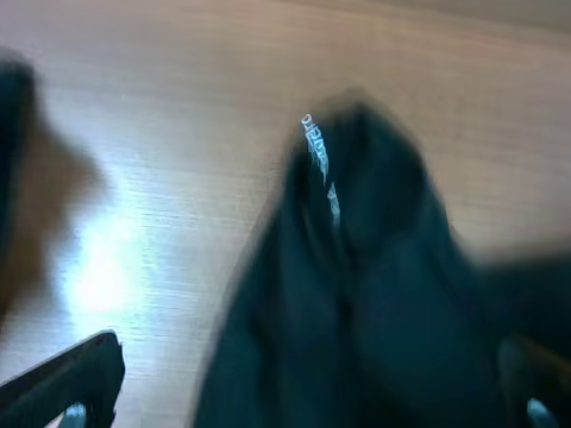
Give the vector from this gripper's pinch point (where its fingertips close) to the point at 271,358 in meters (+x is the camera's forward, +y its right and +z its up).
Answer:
(0.130, -0.013, -0.050)

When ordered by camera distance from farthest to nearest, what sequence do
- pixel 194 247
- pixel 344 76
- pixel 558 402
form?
pixel 344 76, pixel 194 247, pixel 558 402

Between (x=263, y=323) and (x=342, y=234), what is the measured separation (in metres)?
0.072

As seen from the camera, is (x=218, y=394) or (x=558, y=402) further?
(x=218, y=394)

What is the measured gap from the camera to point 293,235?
24.2 cm

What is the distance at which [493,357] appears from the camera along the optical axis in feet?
0.733

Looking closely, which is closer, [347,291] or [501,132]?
[347,291]

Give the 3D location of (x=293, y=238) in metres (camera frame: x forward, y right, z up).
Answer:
(0.242, 0.005, -0.015)

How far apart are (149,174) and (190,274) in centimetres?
7.0

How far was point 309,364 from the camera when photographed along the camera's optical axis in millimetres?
224

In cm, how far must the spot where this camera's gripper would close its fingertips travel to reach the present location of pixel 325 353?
14.0

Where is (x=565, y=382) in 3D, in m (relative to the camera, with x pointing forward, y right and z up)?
(0.067, 0.052, -0.031)

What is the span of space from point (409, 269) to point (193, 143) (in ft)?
0.526

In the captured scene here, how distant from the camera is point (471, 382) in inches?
8.66

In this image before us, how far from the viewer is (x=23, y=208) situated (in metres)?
0.247

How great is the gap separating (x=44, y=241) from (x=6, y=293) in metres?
0.035

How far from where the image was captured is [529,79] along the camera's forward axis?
26.7cm

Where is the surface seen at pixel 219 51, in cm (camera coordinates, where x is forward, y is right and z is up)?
(27.2, -4.6, 11.3)

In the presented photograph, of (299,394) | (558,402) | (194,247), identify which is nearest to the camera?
(558,402)

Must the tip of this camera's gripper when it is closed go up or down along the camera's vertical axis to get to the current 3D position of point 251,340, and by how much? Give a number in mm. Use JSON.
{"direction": "down", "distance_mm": 40}

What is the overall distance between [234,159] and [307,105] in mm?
62

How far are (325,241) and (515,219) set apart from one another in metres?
0.127

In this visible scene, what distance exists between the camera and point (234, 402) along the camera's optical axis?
0.219m

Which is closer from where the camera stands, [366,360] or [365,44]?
[366,360]

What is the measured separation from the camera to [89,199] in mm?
248

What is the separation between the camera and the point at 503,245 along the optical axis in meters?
0.239

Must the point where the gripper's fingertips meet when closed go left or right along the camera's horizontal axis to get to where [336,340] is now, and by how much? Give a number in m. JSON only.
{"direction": "right", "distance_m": 0.024}
